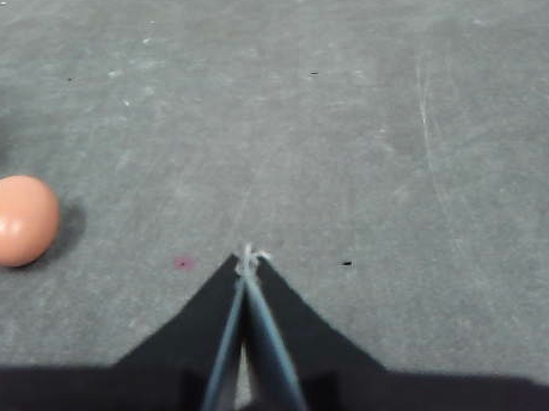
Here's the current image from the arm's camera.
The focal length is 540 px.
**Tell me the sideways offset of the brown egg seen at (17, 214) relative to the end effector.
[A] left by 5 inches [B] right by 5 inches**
[A]

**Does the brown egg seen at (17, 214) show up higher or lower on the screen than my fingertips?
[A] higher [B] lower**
[A]

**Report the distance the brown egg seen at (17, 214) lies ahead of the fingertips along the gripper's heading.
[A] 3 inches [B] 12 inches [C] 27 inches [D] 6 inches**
[D]

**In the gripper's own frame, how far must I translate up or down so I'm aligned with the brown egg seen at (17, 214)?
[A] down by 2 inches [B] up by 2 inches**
[A]

